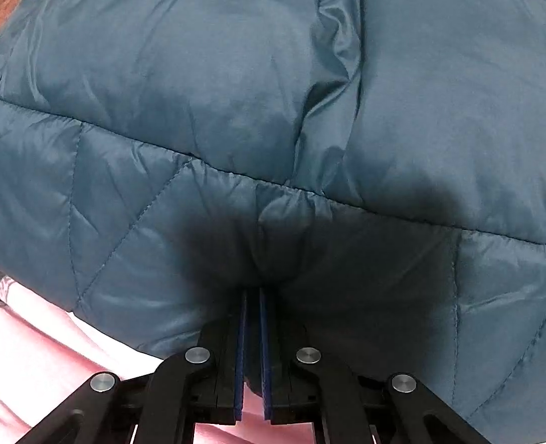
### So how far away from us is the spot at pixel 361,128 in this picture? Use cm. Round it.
11 cm.

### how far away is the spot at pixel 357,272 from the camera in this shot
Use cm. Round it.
12 cm.

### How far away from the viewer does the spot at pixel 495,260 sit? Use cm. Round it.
10 cm.

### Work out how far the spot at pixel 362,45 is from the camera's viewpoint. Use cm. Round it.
11 cm.

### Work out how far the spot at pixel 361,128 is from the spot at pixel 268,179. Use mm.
40 mm.

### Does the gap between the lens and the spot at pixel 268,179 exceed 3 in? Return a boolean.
True

